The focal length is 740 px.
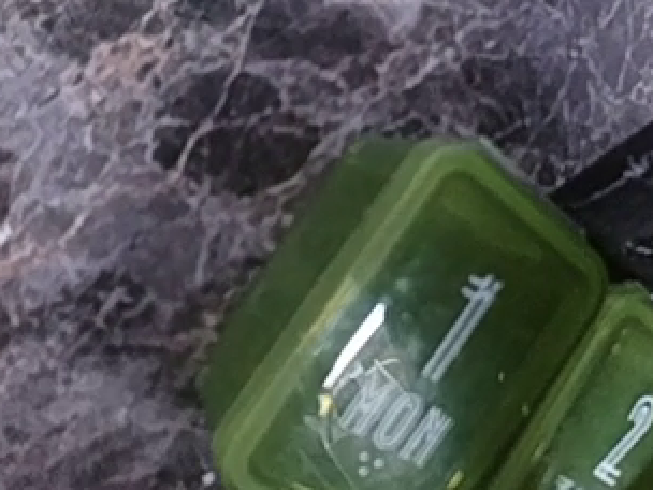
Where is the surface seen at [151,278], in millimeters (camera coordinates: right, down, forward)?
(-20, 4, 83)

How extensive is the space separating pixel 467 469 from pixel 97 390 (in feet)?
0.137

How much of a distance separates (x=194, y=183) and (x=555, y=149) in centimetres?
5.5

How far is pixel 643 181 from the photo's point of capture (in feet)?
0.267

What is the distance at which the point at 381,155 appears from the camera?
7.4 cm

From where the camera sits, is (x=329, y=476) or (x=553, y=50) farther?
(x=553, y=50)

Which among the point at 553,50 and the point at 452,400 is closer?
the point at 452,400

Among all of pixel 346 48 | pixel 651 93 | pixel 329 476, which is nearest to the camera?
pixel 329 476

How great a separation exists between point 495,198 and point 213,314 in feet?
0.117

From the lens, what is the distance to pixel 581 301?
77mm

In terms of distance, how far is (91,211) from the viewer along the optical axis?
0.079m

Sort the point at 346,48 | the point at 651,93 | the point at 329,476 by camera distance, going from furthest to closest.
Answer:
the point at 651,93
the point at 346,48
the point at 329,476

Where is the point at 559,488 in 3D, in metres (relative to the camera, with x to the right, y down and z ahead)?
(0.026, 0.028, 0.077)

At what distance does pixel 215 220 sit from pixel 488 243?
3.2cm

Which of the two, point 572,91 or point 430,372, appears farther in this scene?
point 572,91

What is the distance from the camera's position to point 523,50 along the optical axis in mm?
102

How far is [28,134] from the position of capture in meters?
0.076

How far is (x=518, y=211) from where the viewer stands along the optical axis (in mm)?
72

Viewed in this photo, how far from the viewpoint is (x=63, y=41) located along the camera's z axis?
0.250ft

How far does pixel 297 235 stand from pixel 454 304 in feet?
0.064

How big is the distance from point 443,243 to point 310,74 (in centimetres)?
3.2

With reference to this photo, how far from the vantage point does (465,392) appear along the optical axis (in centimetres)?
7.2

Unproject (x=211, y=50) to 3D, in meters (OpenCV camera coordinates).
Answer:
(-0.014, -0.022, 0.083)
